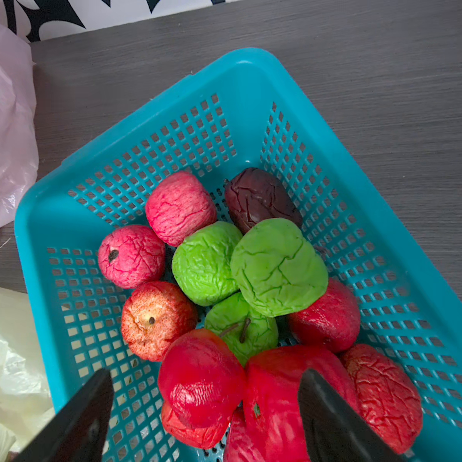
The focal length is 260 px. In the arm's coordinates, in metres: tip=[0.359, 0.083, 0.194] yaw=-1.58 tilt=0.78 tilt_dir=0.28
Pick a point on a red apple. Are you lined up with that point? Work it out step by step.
Red apple: pixel (160, 315)
Where the gripper would land if lowered straight down: (255, 343)
Gap right in the picture ≈ -0.081 m
Gap up in the picture ≈ 0.019 m
Picture right, in the arm's axes = (cos(yaw), sin(yaw)) = (cos(-1.58), sin(-1.58)) = (-0.009, -1.000)
Picture up, in the arm's axes = (-sin(yaw), cos(yaw)) = (1.000, -0.009)
Move = gap right × picture right + gap up × picture up = -0.081 × (-0.009, -1.000) + 0.019 × (1.000, -0.009) = (0.020, 0.081) m
New position = tip + move = (0.359, 0.083) + (0.020, 0.081) = (0.379, 0.164) m
Distance to move = √(0.020² + 0.081²) = 0.083 m
Lined up (within 0.02 m)? 0.083 ≥ 0.02, so no
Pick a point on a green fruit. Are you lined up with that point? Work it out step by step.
Green fruit: pixel (201, 260)
Where the gripper would land if lowered straight down: (255, 343)
Gap right in the picture ≈ -0.041 m
Gap up in the picture ≈ 0.061 m
Picture right, in the arm's axes = (cos(yaw), sin(yaw)) = (cos(-1.58), sin(-1.58)) = (-0.009, -1.000)
Picture up, in the arm's axes = (-sin(yaw), cos(yaw)) = (1.000, -0.009)
Move = gap right × picture right + gap up × picture up = -0.041 × (-0.009, -1.000) + 0.061 × (1.000, -0.009) = (0.061, 0.040) m
New position = tip + move = (0.359, 0.083) + (0.061, 0.040) = (0.420, 0.123) m
Distance to move = √(0.061² + 0.040²) = 0.073 m
Lined up (within 0.02 m)? 0.073 ≥ 0.02, so no
